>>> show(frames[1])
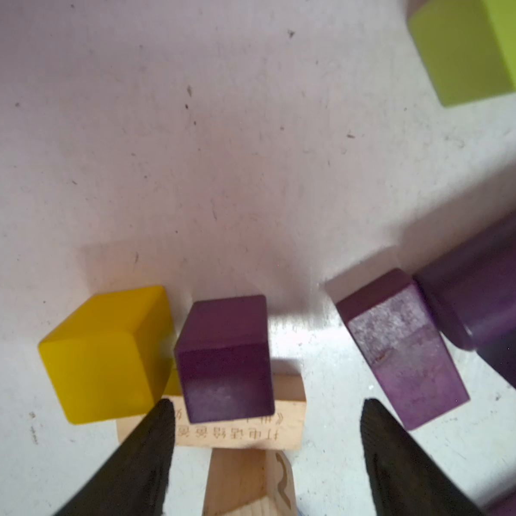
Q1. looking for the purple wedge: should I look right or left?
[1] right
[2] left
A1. [1]

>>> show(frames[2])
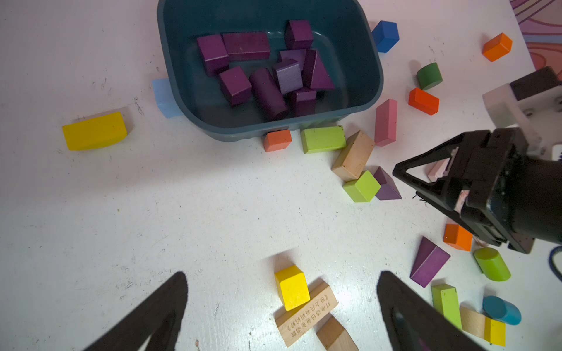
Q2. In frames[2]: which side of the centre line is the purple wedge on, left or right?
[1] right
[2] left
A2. [1]

